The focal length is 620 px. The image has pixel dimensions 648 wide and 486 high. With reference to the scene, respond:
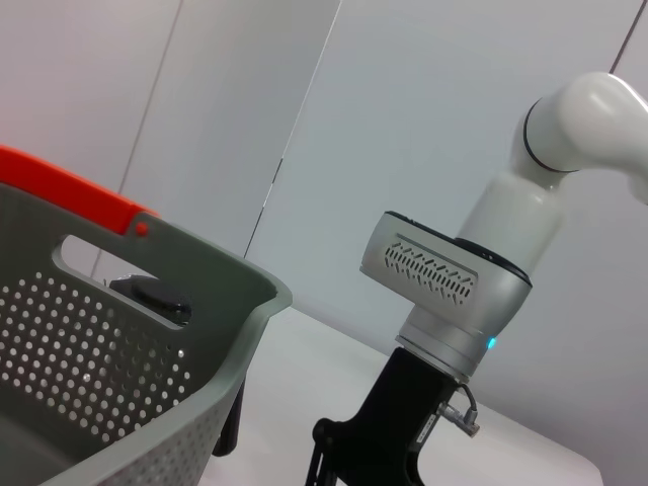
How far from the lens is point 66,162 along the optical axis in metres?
0.53

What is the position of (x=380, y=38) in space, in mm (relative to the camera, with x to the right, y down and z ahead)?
(89, -294, 875)

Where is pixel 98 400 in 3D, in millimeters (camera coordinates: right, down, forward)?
(-150, 106, 428)

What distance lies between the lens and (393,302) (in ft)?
3.04

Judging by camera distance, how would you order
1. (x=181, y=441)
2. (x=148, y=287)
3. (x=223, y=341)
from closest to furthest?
(x=181, y=441) → (x=223, y=341) → (x=148, y=287)

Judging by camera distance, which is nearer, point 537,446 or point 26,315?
point 26,315

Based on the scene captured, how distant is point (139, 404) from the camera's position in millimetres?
417

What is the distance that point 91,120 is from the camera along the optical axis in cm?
54.0

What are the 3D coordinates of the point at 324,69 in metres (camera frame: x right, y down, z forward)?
(0.011, -0.260, 0.904)

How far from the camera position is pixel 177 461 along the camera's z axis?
307mm

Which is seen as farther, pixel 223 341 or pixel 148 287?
pixel 148 287

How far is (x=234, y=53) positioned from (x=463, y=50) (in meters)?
0.33

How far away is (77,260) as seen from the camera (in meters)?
0.62

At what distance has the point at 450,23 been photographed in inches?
33.36

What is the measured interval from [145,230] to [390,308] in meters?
0.57

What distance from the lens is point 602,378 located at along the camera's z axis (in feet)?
2.79

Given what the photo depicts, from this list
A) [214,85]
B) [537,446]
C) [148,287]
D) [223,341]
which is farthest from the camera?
[537,446]

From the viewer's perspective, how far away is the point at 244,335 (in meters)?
0.31

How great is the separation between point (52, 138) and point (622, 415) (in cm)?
78.8

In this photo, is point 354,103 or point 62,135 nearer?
point 62,135

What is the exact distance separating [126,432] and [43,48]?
0.935 ft

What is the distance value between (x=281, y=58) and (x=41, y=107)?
0.40 m

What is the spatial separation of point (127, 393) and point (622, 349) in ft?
2.25
